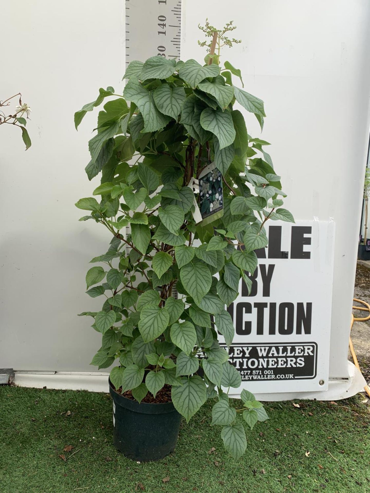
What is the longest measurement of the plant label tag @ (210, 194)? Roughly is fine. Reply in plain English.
That's around 0.2 metres.

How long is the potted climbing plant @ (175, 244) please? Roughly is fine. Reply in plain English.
It measures roughly 1.4 metres.

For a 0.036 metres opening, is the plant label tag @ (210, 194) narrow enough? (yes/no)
No

